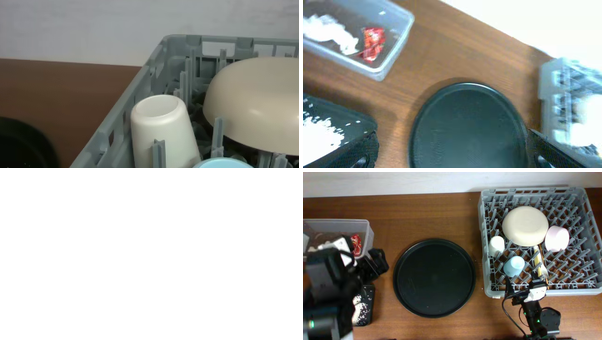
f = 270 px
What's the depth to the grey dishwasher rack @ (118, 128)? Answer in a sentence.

The camera is separated from the grey dishwasher rack @ (118, 128) by 281 mm.

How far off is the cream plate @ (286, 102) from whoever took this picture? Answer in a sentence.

Measured from the camera, the cream plate @ (286, 102) is 274 mm away.

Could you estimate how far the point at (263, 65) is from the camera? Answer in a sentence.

Measured from the camera, the point at (263, 65) is 353 mm away.

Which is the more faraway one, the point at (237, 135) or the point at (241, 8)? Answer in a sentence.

Out of the point at (237, 135) and the point at (241, 8), the one further from the camera is the point at (241, 8).

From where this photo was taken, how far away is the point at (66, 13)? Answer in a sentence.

In camera coordinates, the point at (66, 13) has a depth of 655 mm.

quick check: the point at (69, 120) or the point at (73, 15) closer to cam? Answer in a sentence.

Checking the point at (69, 120) against the point at (73, 15), the one with less depth is the point at (69, 120).

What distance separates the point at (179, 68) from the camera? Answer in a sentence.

By my estimate, the point at (179, 68) is 510 mm from the camera.

